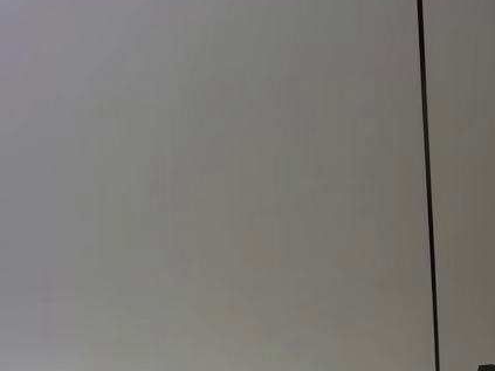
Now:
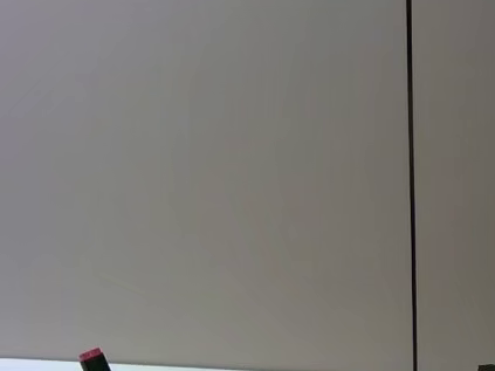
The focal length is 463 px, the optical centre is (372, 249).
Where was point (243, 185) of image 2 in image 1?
[254, 205]
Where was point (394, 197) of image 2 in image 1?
[409, 211]
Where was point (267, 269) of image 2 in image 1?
[281, 289]
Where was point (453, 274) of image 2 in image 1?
[473, 287]
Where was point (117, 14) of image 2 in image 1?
[120, 38]
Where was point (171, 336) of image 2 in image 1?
[187, 359]
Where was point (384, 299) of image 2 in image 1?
[402, 315]
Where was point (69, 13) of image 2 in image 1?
[73, 40]
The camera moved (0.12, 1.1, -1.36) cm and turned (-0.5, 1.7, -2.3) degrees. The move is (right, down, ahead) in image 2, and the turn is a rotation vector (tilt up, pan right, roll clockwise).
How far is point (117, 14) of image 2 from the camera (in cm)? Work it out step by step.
Match in image 1: (120, 38)
Lens distortion: small
Corrected for the turn = (120, 38) rotated by (0.5, -1.7, 2.3) degrees = (110, 19)
Shift in x = 110 - 117 = -7 px, too small to triangulate
Depth by eye ≈ 39.7 cm
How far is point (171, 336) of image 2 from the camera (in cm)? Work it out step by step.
Match in image 1: (187, 359)
Lens distortion: small
Corrected for the turn = (187, 359) rotated by (0.5, -1.7, 2.3) degrees = (167, 348)
Shift in y = 348 - 336 = 12 px
Pixels from centre = 348 - 249 = 99 px
Depth = (focal length · move down - pixels from centre · move ahead) / shift = (463 · 1.1 - 99 · (-1.36)) / 12 = (509.3 - (-134.64)) / 12 = 643.94 / 12 = 53.7 cm
